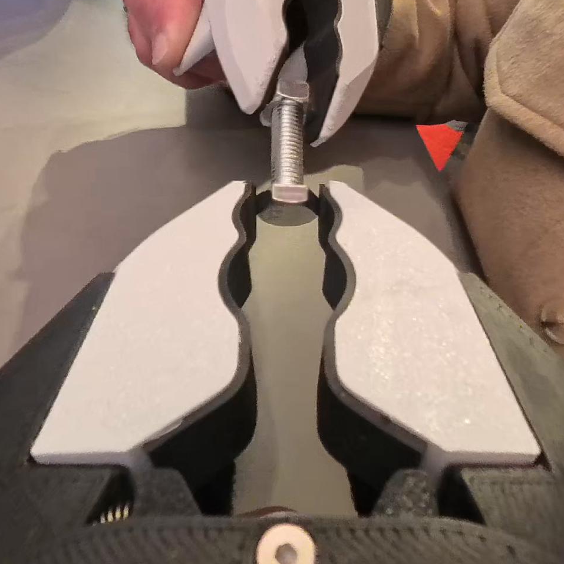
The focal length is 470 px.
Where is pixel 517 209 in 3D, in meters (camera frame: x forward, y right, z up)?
(0.272, 0.137, 0.046)

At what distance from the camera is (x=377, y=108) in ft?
1.320

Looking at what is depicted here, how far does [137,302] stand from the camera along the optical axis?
0.287 feet

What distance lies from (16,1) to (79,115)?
11.5 cm

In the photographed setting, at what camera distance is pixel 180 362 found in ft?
0.254

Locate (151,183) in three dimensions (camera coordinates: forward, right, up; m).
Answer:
(0.248, -0.070, 0.056)

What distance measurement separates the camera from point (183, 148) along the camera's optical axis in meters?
0.276

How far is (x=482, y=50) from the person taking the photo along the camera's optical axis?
1.245ft

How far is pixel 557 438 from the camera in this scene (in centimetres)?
6.7

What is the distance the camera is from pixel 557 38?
246mm

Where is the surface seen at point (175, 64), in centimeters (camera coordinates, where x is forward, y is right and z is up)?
(16.9, -4.0, 8.3)

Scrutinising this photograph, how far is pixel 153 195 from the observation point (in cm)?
24.4

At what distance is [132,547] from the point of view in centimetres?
5.4
